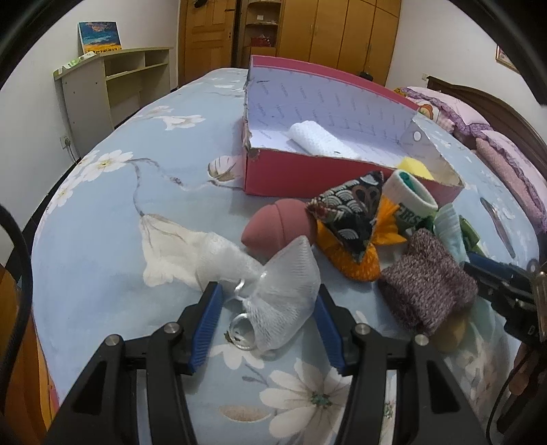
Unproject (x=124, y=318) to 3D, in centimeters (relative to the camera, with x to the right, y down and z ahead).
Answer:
(-7.9, 4.7, 9.1)

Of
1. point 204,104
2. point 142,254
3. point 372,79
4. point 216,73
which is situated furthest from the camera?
point 372,79

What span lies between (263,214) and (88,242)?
0.434 feet

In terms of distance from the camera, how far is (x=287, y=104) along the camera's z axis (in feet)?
0.83

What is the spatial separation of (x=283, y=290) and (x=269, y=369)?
0.145ft

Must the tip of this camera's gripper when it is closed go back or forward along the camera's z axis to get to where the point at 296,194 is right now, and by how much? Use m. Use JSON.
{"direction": "forward", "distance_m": 0.045}

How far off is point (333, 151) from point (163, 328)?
20.9 centimetres

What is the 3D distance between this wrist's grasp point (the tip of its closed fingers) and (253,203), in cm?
6.9

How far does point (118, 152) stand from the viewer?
18.7 centimetres

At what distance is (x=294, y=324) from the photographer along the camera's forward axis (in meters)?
0.10

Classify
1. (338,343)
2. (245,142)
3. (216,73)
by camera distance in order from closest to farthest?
1. (338,343)
2. (245,142)
3. (216,73)

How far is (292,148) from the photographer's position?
222mm

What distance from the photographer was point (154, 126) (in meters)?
0.23

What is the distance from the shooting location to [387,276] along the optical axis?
12.0 cm

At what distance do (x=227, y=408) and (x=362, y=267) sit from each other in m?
0.12

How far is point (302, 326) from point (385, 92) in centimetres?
32.7

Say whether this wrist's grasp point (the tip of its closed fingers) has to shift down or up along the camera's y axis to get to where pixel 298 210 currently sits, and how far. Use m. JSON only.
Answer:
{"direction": "up", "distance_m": 0.049}

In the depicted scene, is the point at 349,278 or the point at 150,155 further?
the point at 150,155

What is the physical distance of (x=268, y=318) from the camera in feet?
0.32

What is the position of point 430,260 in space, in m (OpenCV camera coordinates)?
(0.107, 0.017, 0.102)

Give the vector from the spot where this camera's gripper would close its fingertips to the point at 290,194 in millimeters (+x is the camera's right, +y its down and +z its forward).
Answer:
(22, -68, 44)

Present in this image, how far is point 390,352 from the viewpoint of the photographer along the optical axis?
62 mm

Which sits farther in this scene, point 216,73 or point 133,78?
point 133,78

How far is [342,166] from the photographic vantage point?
5.85 inches

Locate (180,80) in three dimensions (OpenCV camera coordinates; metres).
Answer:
(-1.326, -2.423, 2.470)

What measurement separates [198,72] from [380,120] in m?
3.31
